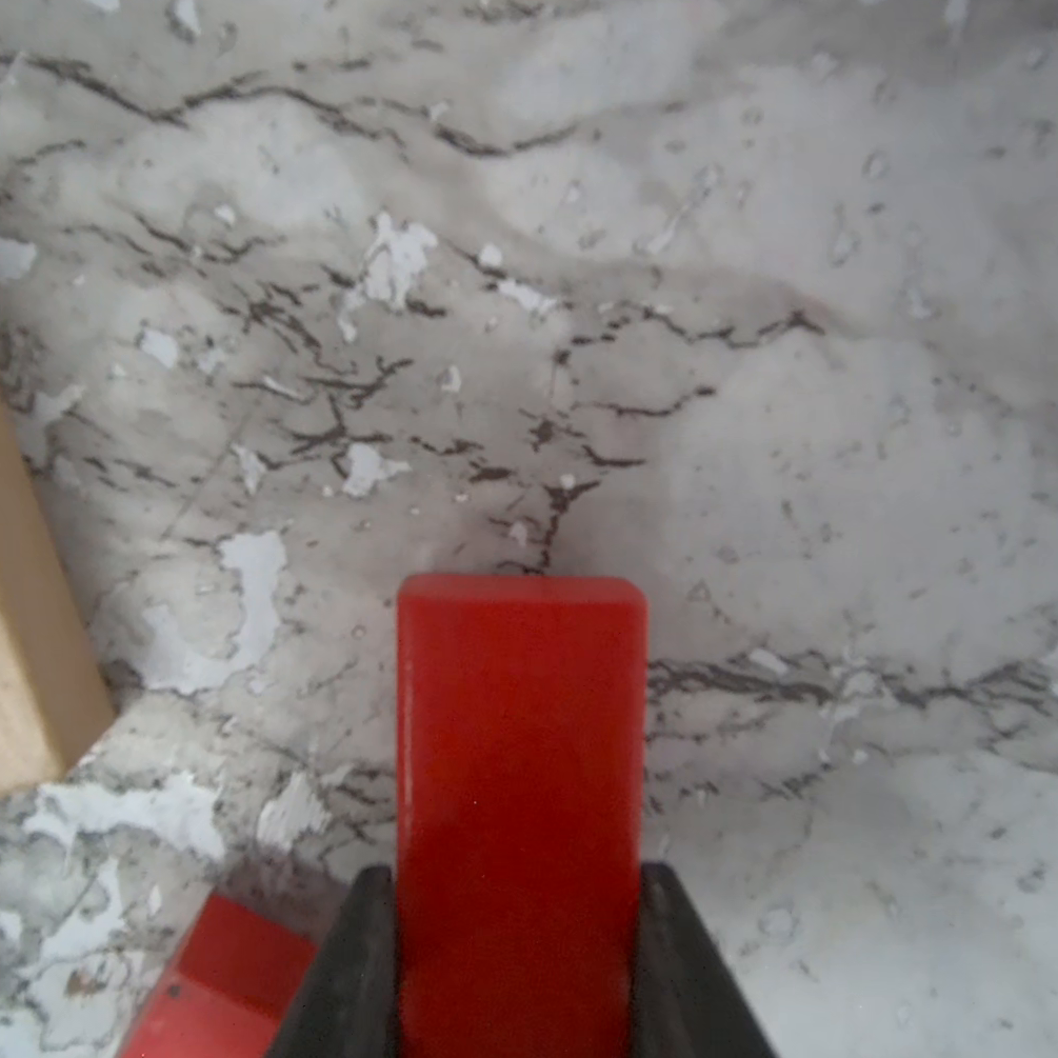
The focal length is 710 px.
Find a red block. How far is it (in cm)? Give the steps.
Pixel: (523, 653)
Edges: (399, 843), (638, 843)
Size in the image = 638 - 399 = 239 px
Actual size ~ 2.7 cm
Depth = focal length * actual size / size in the image = 710 * 2.7 / 239 = 8.0 cm
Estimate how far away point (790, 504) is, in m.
0.101
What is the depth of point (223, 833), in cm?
10.2
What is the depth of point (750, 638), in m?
0.104
